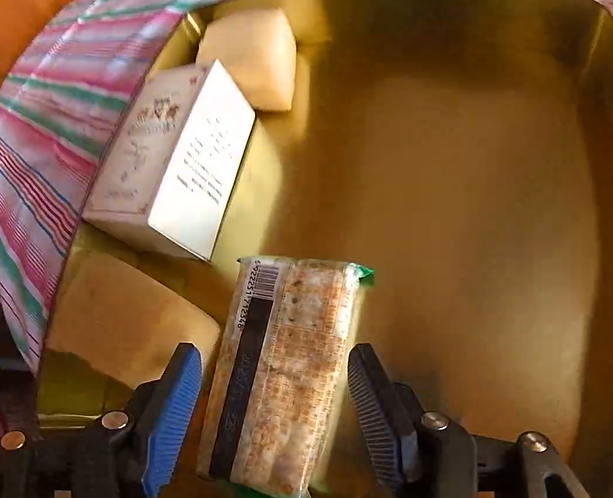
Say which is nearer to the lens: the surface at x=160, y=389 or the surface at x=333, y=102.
the surface at x=160, y=389
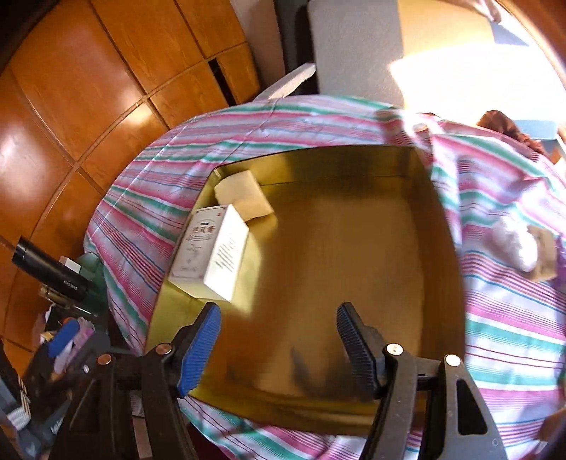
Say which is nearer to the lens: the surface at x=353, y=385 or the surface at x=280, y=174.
the surface at x=353, y=385
